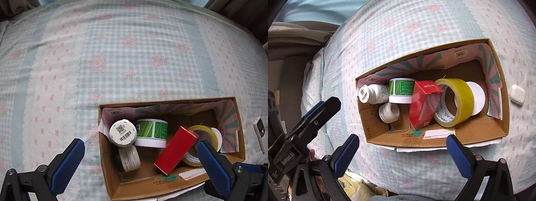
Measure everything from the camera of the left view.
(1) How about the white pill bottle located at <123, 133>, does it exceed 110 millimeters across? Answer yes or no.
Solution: No.
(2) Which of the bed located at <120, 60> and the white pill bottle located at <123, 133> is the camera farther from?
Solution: The bed is further.
